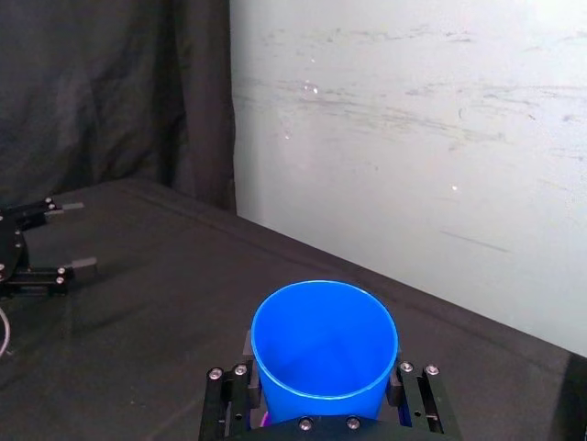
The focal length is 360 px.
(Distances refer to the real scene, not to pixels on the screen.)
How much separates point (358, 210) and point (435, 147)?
0.220 metres

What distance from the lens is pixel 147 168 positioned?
825 millimetres

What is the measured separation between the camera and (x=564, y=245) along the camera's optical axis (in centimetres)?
54.9

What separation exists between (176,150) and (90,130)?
0.194 meters

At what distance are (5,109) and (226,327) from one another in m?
0.579

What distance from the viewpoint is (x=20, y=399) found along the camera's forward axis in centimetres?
31.0

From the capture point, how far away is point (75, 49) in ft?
2.086

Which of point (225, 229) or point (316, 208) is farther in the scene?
point (316, 208)

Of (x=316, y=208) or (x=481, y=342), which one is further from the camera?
(x=316, y=208)

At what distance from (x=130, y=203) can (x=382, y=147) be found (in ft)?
1.623

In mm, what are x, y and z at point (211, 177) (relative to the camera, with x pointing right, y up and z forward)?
(-204, 115, 862)

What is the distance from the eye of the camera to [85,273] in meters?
0.310

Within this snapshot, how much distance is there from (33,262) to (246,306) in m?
0.324

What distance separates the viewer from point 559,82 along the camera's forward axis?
19.24 inches

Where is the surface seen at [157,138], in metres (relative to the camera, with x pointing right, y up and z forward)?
(-0.312, 0.196, 0.803)

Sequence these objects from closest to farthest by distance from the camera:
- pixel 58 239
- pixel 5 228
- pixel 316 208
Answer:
1. pixel 5 228
2. pixel 58 239
3. pixel 316 208

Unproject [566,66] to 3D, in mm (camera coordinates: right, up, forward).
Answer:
(360, 213, 478)

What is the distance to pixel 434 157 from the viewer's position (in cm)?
64.0

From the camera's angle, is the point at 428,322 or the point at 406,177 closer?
the point at 428,322

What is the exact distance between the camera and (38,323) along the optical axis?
392 mm

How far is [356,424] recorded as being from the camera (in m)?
0.119

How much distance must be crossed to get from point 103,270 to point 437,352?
1.400 feet

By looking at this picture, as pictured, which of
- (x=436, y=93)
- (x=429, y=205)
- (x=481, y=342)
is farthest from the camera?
(x=429, y=205)
